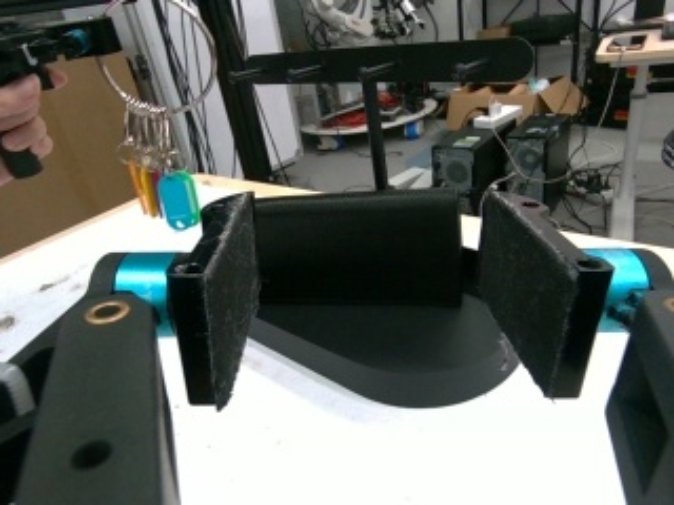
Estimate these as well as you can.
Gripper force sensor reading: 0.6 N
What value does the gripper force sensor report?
The gripper force sensor reports 0.6 N.
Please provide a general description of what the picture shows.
A gripper with two black padded jaws is positioned over a white tabletop in front of a black stand with pegs, while a hand at the left holds another device near a metal ring of keys and coloured tags.
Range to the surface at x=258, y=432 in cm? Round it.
29 centimetres
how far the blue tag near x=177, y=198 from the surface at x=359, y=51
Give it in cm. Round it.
19 centimetres
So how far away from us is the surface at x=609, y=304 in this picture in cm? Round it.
8 centimetres
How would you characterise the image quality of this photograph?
Somewhat soft and low-resolution
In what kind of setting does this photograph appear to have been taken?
A cluttered workshop or laboratory
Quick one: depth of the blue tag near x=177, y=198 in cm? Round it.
38 centimetres
